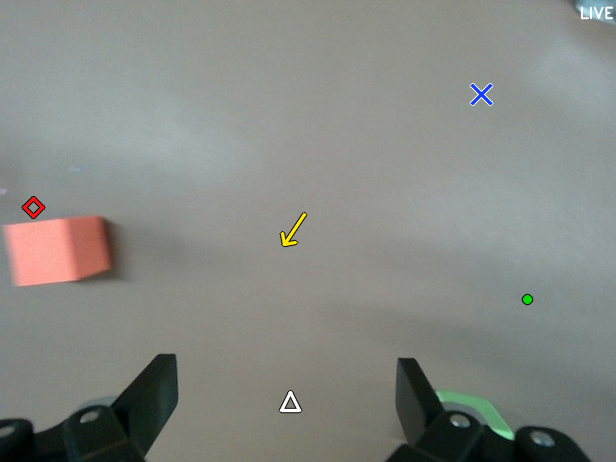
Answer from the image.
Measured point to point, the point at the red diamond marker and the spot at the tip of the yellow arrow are 287 mm apart.
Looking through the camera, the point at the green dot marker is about 416 mm away.
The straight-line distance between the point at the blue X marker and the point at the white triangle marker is 403 mm.
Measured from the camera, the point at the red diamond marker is 417 mm away.
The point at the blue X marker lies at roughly 394 mm from the camera.
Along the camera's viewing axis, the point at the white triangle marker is 433 mm out.
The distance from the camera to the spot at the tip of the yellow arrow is 415 mm.
